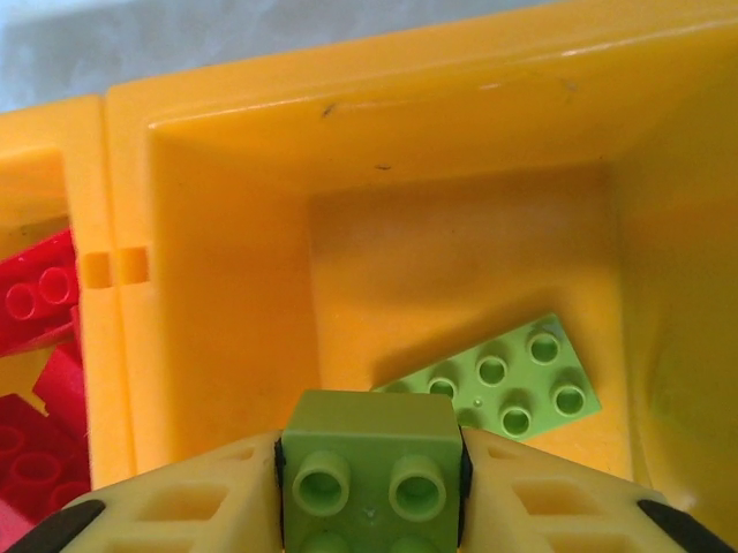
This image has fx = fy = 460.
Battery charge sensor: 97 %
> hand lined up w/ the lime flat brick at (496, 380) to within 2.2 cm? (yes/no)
No.
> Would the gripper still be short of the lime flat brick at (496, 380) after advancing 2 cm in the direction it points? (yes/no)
Yes.
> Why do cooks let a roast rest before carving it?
Resting helps the meat hold on to its juices when it is sliced.
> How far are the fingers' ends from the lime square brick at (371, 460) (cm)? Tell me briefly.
It's 1.7 cm.
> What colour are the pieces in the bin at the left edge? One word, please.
Red
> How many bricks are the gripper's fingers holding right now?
Just one
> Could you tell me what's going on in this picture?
A gripper is holding a green toy brick above a yellow-orange bin with another green brick in it, next to a bin of red bricks.
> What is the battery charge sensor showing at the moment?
The battery charge sensor shows 97 %.
